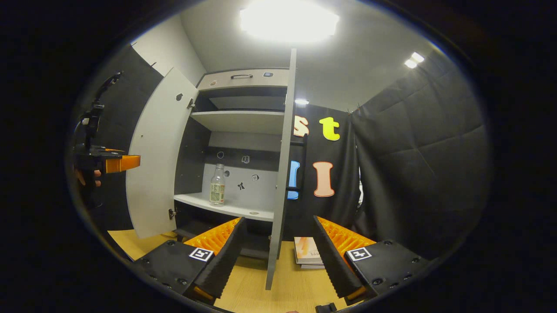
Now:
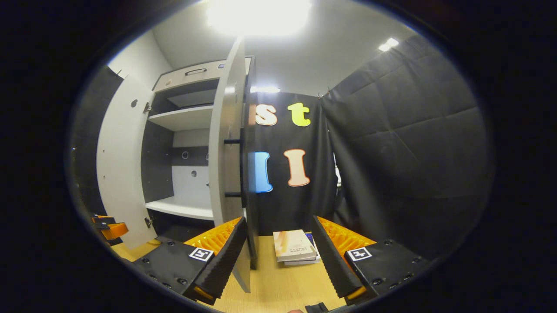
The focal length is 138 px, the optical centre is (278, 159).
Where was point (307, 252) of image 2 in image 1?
hidden
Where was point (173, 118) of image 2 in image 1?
[214, 118]
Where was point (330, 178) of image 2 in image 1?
[353, 192]
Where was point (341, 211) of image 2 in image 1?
[359, 223]
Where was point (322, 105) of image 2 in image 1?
[352, 121]
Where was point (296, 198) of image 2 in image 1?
[319, 208]
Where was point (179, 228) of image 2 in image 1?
[198, 223]
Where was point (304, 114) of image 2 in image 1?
[334, 128]
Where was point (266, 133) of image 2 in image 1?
[298, 143]
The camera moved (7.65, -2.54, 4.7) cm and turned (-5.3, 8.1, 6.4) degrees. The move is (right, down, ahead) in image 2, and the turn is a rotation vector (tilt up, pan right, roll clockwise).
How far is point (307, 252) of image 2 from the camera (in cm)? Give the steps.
Match in image 1: hidden, so can't triangulate
Depth ≈ 51.3 cm
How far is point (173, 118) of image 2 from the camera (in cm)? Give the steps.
Match in image 1: (214, 118)
Lens distortion: too large to triangulate
Depth ≈ 48.7 cm
